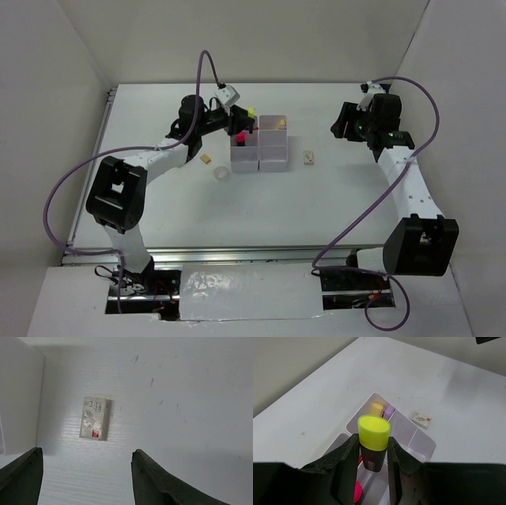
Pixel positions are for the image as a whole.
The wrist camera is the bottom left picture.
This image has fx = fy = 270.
1. What width must the gripper clear to close on the printed sleeve seen at (95, 418)? Answer in a sentence.
The true width of the printed sleeve seen at (95, 418) is 1.3 in.
2. Along the viewing direction, how far away is the printed sleeve seen at (95, 418)? Answer in a sentence.
The printed sleeve seen at (95, 418) appears at a camera distance of 13.6 in.
3. Guess the length of the printed sleeve seen at (95, 418). Answer in a sentence.
Measured along its longest side, the printed sleeve seen at (95, 418) is about 2.1 in.
